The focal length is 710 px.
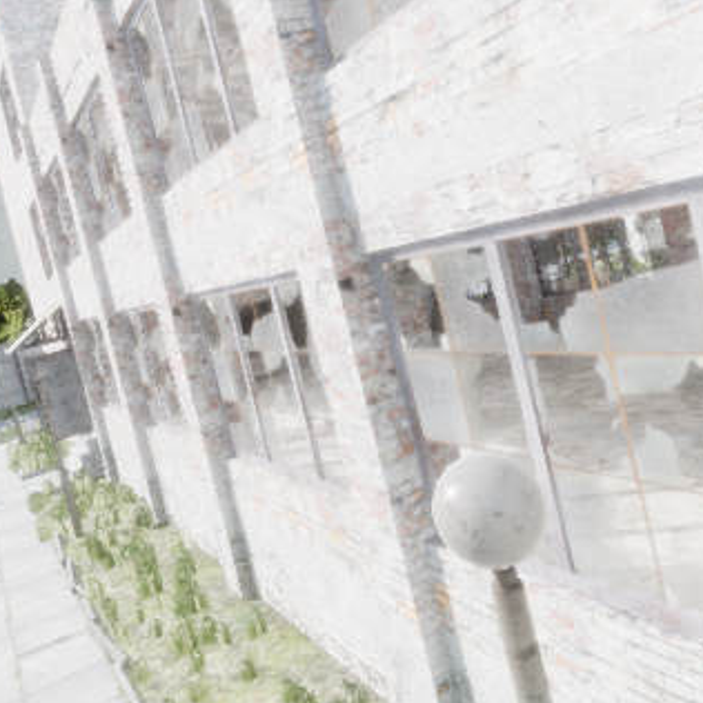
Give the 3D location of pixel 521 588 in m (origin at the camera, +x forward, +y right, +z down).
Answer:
(2.12, 0.47, 0.66)

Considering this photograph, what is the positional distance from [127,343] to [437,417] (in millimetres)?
9032

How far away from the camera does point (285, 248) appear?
243 inches

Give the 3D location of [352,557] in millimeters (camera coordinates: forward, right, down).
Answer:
(6735, -26, 1860)

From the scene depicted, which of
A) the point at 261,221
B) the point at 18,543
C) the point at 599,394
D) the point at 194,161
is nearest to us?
the point at 261,221

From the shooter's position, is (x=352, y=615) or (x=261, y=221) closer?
(x=261, y=221)

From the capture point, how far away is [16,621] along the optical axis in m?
10.5

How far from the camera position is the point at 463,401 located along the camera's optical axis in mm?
12511

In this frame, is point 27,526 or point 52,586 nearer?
point 52,586

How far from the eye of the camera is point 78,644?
9.36 m

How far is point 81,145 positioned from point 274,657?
372 inches

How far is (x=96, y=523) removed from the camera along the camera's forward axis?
1326 cm

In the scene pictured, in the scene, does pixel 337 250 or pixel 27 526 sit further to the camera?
pixel 27 526

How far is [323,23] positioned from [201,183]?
2949mm

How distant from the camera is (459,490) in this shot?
2.01m

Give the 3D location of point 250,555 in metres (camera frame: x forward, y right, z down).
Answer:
(9.51, -1.38, 2.64)

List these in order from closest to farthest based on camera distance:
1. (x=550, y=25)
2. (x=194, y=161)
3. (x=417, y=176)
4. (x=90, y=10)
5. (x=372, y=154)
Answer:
(x=550, y=25), (x=417, y=176), (x=372, y=154), (x=194, y=161), (x=90, y=10)

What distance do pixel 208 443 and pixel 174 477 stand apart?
3205 millimetres

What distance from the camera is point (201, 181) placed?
24.6 ft

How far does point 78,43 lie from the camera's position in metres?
10.4

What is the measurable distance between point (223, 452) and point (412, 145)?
6107 millimetres

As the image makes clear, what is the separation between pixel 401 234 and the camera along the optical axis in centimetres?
468

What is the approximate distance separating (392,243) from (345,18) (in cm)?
184
